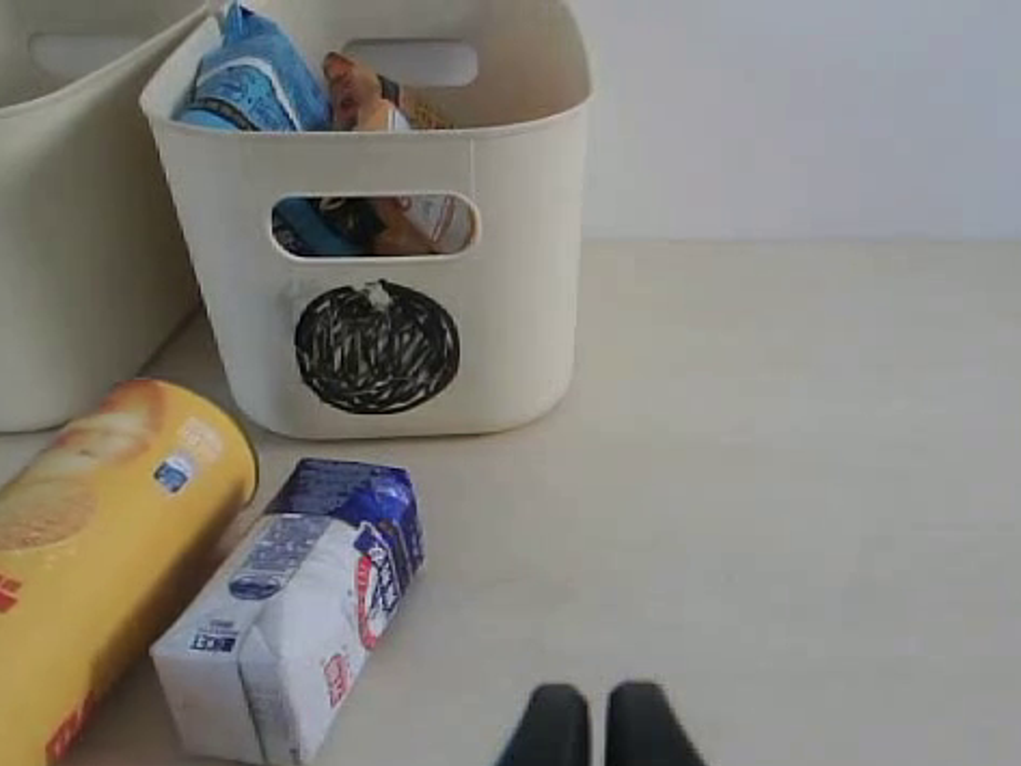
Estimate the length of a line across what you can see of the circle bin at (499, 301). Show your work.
Actual size ≈ 15.6 cm
Opposite edges: (182, 219), (579, 219)
Apparent size = 579 - 182 = 397 px
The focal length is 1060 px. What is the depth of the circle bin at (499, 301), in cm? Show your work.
Depth = focal length * actual size / apparent size = 1060 * 15.6 / 397 = 41.7 cm
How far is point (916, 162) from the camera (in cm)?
63.9
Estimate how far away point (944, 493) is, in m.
0.456
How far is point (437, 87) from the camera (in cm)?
60.9
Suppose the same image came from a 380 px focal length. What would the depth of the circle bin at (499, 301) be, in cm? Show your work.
Depth = focal length * actual size / apparent size = 380 * 15.6 / 397 = 14.9 cm
